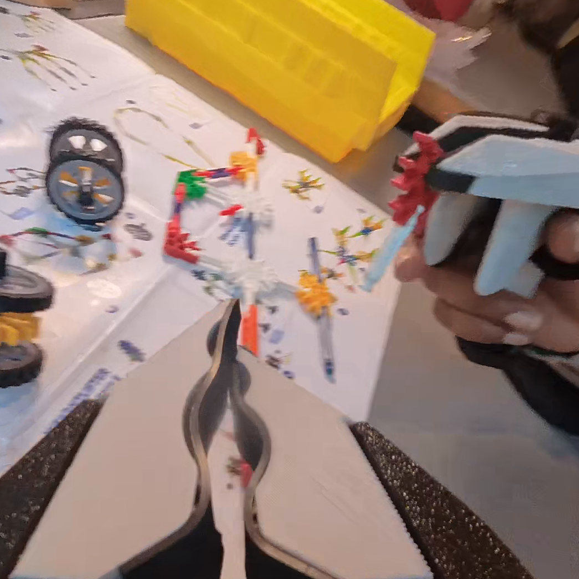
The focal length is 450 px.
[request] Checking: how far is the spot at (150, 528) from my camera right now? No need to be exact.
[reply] roughly 6 centimeters
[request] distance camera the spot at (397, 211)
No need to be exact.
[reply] roughly 16 centimeters
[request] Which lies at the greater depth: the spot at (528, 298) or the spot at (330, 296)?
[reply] the spot at (330, 296)
